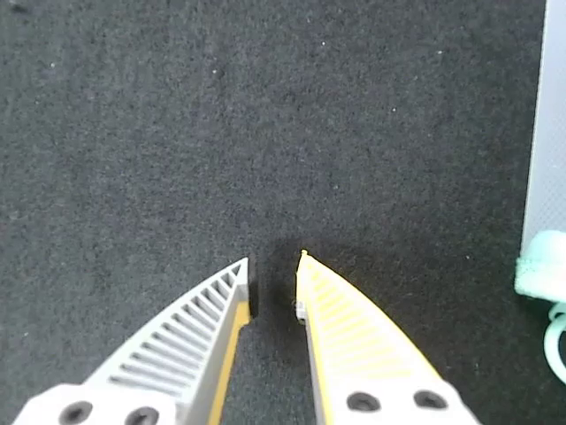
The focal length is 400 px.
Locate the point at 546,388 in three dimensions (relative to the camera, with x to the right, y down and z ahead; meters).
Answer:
(0.099, 0.066, 0.145)

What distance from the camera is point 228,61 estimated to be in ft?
0.532

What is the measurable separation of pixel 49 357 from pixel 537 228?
0.642ft

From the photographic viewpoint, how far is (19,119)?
0.169m

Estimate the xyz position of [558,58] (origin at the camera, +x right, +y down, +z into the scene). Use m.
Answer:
(0.106, -0.055, 0.149)

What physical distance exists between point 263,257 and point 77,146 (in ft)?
0.292

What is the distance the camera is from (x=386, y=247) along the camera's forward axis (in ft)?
0.503

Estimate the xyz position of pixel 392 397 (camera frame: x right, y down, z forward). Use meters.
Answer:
(0.022, 0.035, 0.074)

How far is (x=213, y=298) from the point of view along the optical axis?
4.43 inches

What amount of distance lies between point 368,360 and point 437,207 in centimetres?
8.5

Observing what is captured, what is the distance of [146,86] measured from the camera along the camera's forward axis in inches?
6.48

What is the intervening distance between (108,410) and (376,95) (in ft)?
0.444

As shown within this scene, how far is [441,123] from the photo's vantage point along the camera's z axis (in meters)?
0.154

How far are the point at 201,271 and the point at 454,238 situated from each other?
9.8cm

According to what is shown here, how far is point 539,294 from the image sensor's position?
137mm

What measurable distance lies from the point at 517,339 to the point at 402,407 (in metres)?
0.101

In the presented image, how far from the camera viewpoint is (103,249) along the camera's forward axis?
0.538 feet

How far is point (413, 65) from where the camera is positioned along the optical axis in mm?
156
